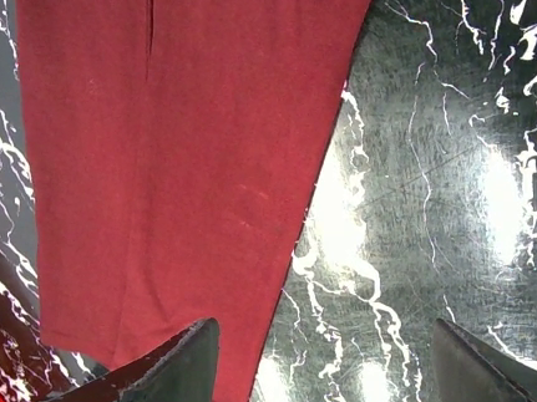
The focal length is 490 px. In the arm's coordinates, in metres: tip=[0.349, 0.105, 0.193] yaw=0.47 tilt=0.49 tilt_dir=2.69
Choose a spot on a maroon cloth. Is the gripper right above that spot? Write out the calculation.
Maroon cloth: at (183, 81)
Going straight down, the gripper lands at: (416, 166)
Error right in the image ≈ -0.151 m
Error up in the image ≈ 0.047 m
Image right, in the arm's axes = (cos(yaw), sin(yaw)) = (cos(0.47), sin(0.47)) = (0.892, 0.453)
Image up, in the arm's axes = (-sin(yaw), cos(yaw)) = (-0.453, 0.892)
Move = error right · image right + error up · image up = -0.151 · (0.892, 0.453) + 0.047 · (-0.453, 0.892) = (-0.156, -0.026) m
New position = tip + move = (0.349, 0.105) + (-0.156, -0.026) = (0.193, 0.079) m
Length of the move = √((-0.156)² + (-0.026)²) = 0.158 m
Lined up (within 0.02 m)? 0.158 ≥ 0.02, so no
